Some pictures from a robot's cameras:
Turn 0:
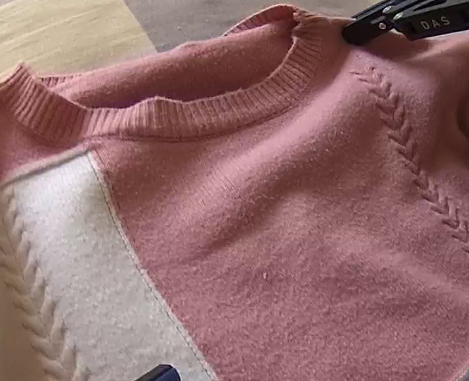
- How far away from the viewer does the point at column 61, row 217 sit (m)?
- 0.20 meters
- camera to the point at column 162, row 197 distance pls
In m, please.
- 0.22 meters
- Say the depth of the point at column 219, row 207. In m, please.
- 0.22 meters
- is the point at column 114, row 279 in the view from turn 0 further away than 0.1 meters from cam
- Yep
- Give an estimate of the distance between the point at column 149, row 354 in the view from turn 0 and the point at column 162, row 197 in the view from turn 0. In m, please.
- 0.08 meters
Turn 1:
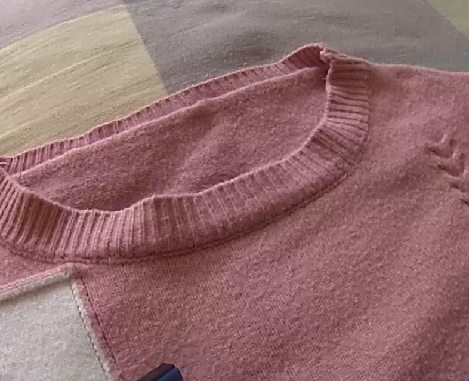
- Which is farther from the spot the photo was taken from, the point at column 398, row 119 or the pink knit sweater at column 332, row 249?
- The point at column 398, row 119
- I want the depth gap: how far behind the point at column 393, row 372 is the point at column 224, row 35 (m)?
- 0.13 meters
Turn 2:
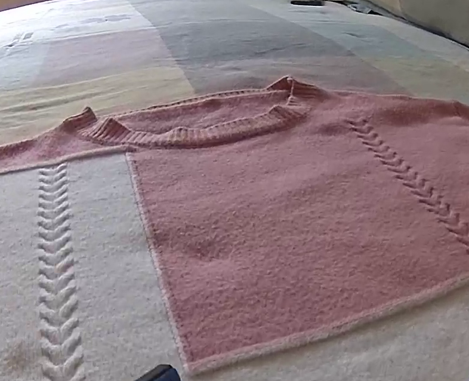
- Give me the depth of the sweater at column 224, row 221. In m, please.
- 0.25 meters
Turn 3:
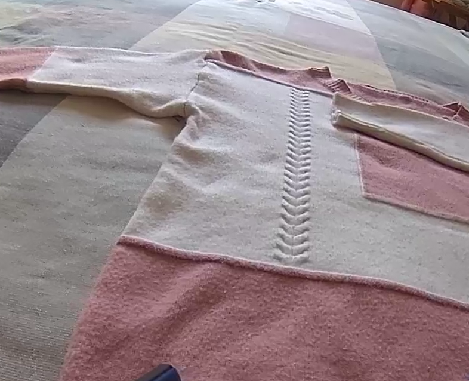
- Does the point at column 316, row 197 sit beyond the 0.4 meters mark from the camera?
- Nope
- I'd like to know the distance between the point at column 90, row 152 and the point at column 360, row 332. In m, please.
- 0.23 meters
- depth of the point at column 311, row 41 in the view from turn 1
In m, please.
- 0.28 meters
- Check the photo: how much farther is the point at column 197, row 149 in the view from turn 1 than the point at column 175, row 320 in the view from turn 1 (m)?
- 0.05 meters
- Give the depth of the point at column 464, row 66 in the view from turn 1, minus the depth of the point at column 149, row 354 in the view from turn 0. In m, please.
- 0.11 meters
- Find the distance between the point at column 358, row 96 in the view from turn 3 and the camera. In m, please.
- 0.52 meters
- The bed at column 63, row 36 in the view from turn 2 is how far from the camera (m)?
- 0.69 meters
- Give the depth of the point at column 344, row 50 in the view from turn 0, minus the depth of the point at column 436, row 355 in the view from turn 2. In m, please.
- 0.13 meters
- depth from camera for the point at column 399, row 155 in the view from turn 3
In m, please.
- 0.41 meters
